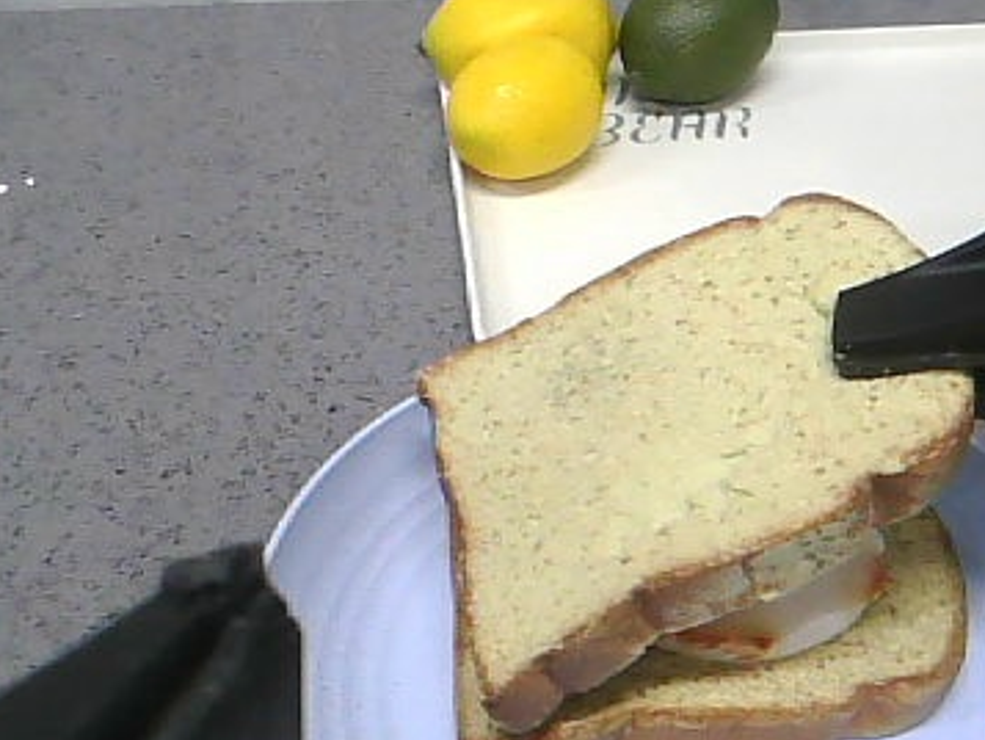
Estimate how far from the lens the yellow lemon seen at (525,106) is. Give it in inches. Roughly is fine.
22 in
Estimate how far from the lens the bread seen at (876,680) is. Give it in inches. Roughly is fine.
14 in
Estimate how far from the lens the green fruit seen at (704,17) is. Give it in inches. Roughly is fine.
24 in
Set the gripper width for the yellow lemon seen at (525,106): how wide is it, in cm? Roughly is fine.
6 cm
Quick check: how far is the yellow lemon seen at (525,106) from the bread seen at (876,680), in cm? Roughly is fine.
29 cm
